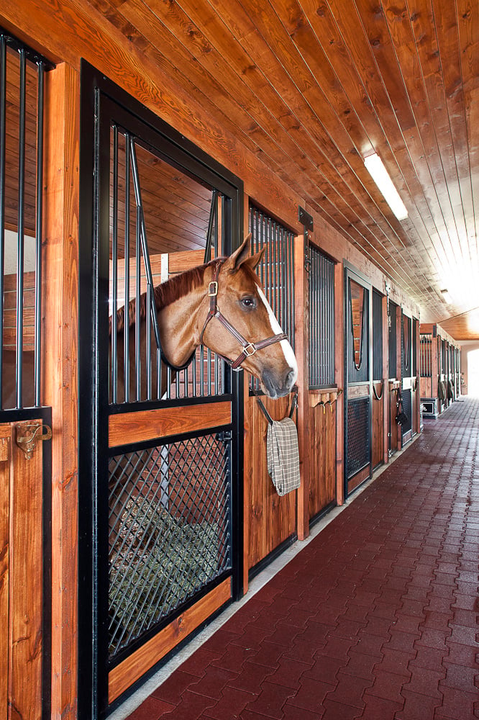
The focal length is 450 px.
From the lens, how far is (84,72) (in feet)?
4.53

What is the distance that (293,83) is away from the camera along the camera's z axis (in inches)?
93.1

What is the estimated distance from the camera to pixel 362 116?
275 cm

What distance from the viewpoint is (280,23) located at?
1.94 meters

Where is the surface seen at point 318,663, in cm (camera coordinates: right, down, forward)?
(31, 120, 179)

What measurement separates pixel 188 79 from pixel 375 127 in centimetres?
126

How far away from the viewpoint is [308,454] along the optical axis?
3.30 metres

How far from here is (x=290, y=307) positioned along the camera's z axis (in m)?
3.14

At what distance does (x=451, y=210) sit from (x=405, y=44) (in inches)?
113

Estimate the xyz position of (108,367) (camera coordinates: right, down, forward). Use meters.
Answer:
(-0.43, 0.03, 1.50)

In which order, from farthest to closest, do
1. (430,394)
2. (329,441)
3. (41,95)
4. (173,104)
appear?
(430,394), (329,441), (173,104), (41,95)

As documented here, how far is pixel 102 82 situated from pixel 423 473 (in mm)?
5068

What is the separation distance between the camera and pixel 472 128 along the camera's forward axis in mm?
3002

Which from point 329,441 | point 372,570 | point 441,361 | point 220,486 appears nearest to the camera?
point 220,486

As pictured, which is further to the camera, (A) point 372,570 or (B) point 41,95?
(A) point 372,570

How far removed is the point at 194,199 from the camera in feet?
11.1

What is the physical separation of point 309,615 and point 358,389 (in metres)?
2.79

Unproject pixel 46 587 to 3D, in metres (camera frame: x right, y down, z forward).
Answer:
(-0.55, 0.64, 1.28)

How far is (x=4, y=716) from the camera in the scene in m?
1.15

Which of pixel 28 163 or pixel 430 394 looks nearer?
pixel 28 163

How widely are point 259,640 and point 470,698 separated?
803 mm

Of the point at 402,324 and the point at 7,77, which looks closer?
the point at 7,77

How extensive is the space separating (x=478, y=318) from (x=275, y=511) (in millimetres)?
16178
